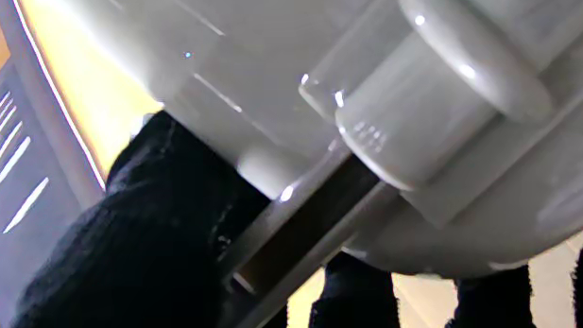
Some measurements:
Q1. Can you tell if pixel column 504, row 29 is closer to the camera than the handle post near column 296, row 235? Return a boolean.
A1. true

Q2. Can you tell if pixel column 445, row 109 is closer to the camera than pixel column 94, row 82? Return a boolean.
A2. true

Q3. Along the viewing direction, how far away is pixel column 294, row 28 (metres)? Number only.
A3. 0.070

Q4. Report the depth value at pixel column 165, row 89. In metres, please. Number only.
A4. 0.079

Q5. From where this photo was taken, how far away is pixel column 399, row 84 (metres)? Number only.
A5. 0.064

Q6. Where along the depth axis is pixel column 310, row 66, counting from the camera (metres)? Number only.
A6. 0.071

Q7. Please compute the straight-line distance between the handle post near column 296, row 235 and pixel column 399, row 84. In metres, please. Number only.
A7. 0.030

